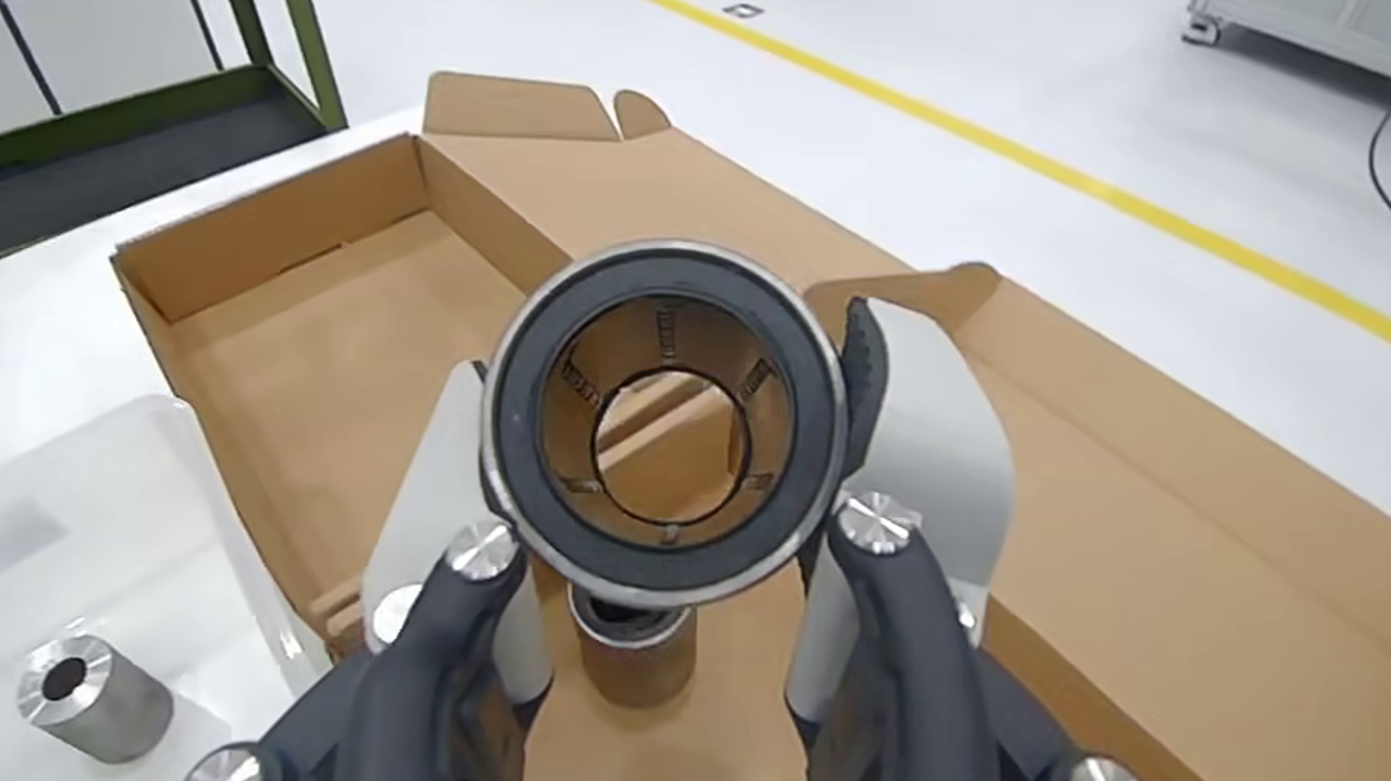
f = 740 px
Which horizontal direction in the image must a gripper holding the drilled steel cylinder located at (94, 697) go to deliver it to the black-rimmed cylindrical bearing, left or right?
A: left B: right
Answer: B
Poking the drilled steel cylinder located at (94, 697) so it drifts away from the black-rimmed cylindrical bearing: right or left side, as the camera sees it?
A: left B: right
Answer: B
